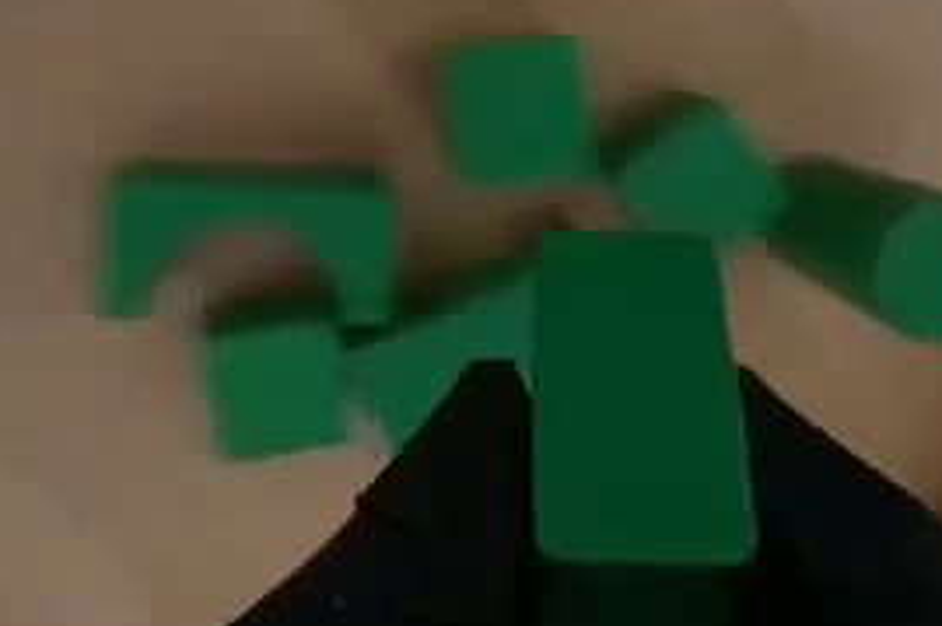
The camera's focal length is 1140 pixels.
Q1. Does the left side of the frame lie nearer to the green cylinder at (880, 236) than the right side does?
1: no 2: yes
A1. 1

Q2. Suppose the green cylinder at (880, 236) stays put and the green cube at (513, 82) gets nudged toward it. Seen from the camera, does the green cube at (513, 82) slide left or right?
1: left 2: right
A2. 2

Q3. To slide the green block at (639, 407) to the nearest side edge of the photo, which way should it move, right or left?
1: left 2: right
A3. 2

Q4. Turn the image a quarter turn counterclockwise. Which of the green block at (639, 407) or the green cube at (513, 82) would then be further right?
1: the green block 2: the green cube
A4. 1

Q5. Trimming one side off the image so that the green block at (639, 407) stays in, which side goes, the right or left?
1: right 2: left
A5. 2

